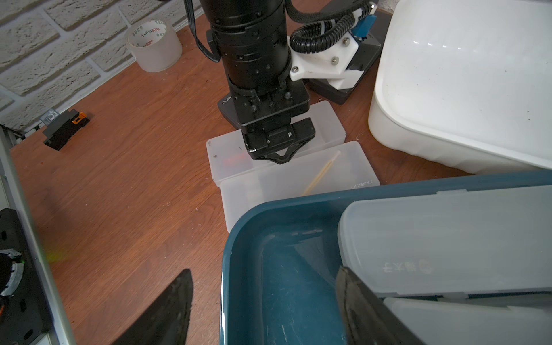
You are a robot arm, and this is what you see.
Point (142, 160) or point (126, 71): which one is nearer the camera?
point (142, 160)
From where this photo was taken, how far away is point (68, 267)?
26.5 centimeters
At what distance from the camera does point (151, 237) appear?
26.9 centimeters
